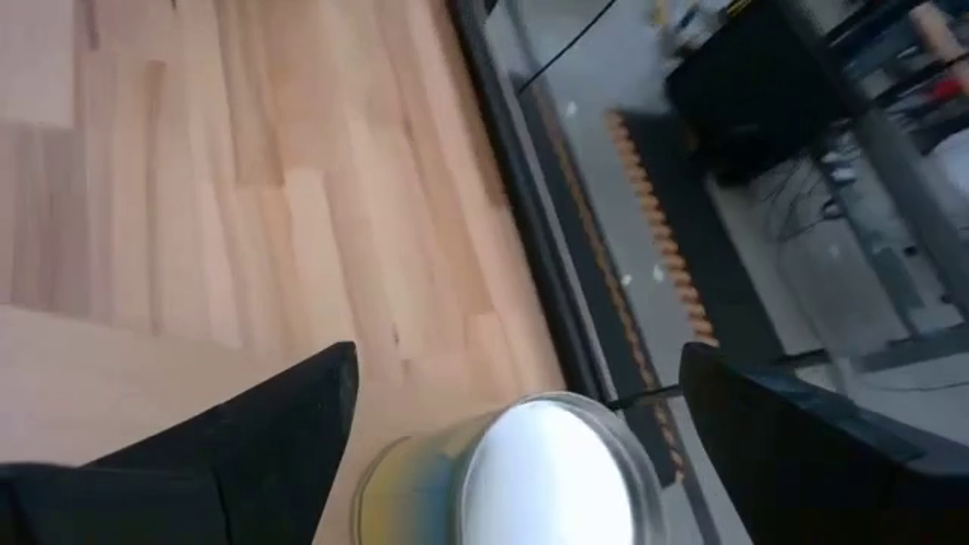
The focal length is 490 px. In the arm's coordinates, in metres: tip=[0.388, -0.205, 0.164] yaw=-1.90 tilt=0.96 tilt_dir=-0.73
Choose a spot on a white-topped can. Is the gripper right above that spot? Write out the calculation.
White-topped can: pixel (545, 470)
Spot straight below the gripper: (359, 446)
Error right in the picture ≈ 0.029 m
Error up in the picture ≈ -0.017 m
Picture right, in the arm's axes = (cos(yaw), sin(yaw)) = (cos(-1.90), sin(-1.90)) = (-0.323, -0.946)
Picture up, in the arm's axes = (-sin(yaw), cos(yaw)) = (0.946, -0.323)
Move = error right * picture right + error up * picture up = 0.029 * (-0.323, -0.946) + (-0.017) * (0.946, -0.323) = (-0.025, -0.022) m
Goal = tip + move = (0.388, -0.205) + (-0.025, -0.022) = (0.363, -0.227) m
Length of the move = sqrt((-0.025)^2 + (-0.022)^2) = 0.033 m
Lined up (within 0.02 m)? 0.033 >= 0.02, so no
